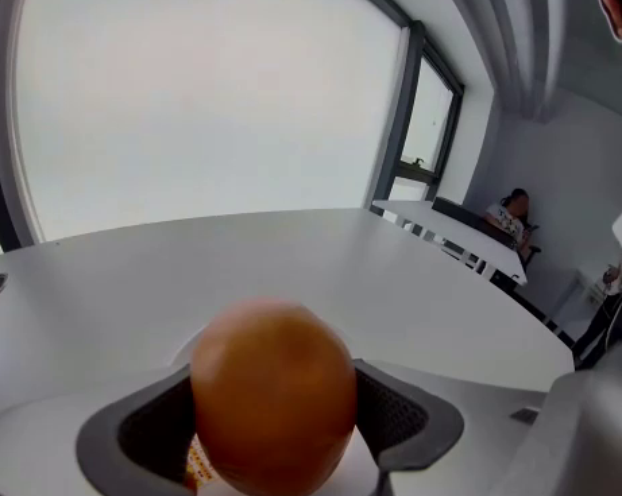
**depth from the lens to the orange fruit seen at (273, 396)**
I'd estimate 4.7 cm.

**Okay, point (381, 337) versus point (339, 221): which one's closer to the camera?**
Point (381, 337) is closer.

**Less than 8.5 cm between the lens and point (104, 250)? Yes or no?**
No.

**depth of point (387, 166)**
Looks like 116.3 cm.

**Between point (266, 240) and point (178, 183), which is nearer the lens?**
I'd say point (266, 240).

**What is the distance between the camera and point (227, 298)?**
Estimated at 20.8 cm.

